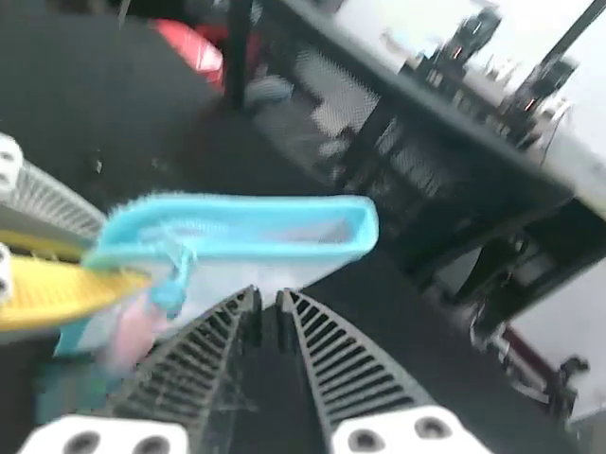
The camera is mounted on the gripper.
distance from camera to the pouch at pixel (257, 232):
7.6 in
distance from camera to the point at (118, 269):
6.9 in
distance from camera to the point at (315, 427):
3.5 in
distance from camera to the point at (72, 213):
7.0 in
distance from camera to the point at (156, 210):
6.5 in
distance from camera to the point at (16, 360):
11.1 in
